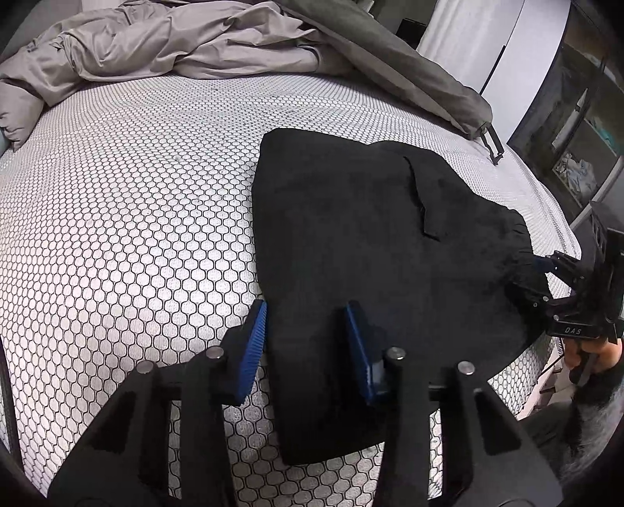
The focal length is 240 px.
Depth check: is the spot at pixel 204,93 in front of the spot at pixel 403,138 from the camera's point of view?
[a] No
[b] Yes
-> b
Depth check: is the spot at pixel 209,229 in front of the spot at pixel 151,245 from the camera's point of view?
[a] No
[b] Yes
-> a
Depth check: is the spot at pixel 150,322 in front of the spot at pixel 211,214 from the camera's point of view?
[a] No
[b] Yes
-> b
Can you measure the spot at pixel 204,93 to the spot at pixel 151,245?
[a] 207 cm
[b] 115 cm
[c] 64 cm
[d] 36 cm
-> d
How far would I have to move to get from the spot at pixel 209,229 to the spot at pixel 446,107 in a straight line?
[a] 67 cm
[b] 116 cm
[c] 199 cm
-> a
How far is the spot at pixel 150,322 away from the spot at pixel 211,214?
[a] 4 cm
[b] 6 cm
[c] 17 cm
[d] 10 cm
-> d
